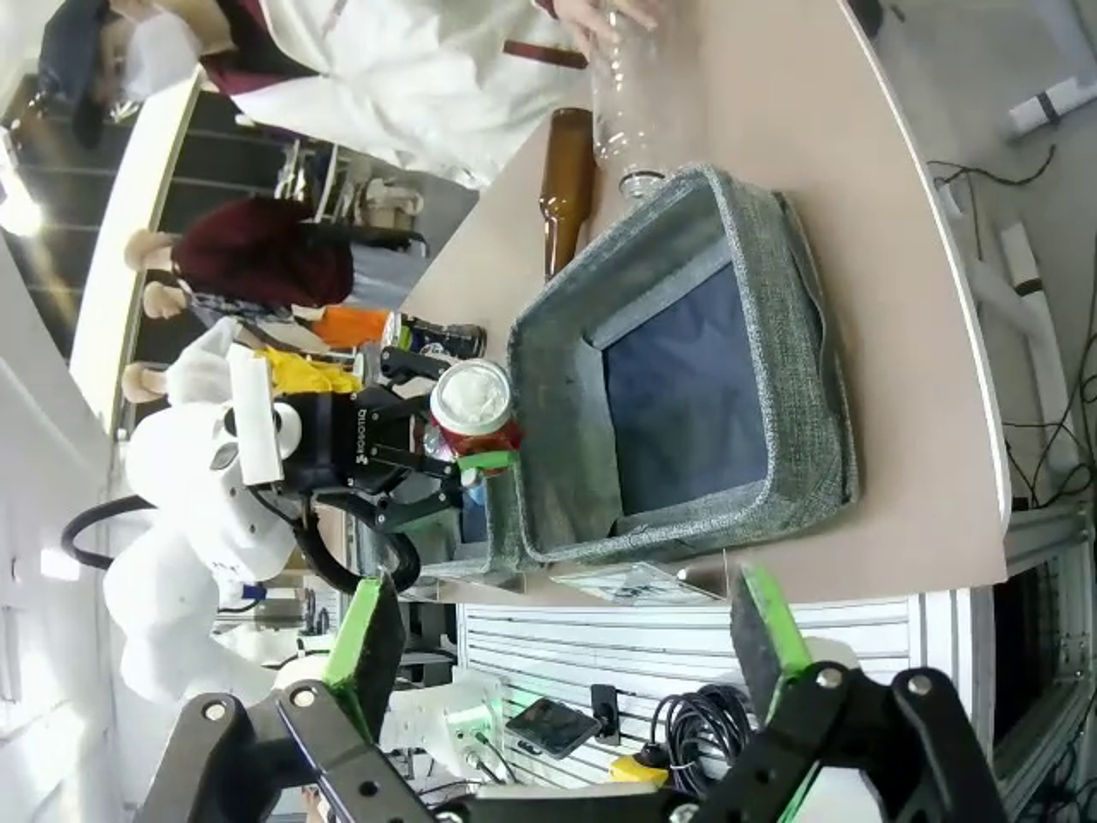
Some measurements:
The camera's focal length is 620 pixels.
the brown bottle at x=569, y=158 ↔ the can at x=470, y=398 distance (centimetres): 36
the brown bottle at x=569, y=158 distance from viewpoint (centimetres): 61
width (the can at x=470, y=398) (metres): 0.05
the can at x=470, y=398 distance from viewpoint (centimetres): 37
